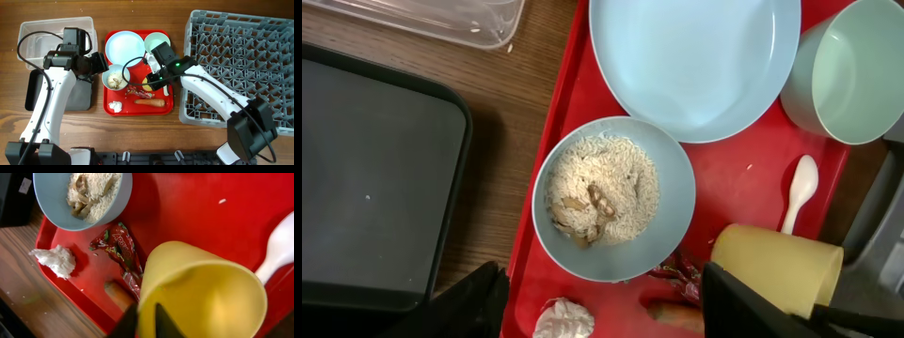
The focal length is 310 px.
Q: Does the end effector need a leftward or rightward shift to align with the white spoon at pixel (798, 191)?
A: right
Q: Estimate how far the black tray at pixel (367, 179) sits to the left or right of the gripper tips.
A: 16.3 centimetres left
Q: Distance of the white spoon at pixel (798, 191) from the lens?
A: approx. 31.0 centimetres
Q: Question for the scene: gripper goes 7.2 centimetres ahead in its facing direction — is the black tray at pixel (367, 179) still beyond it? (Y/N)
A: Y
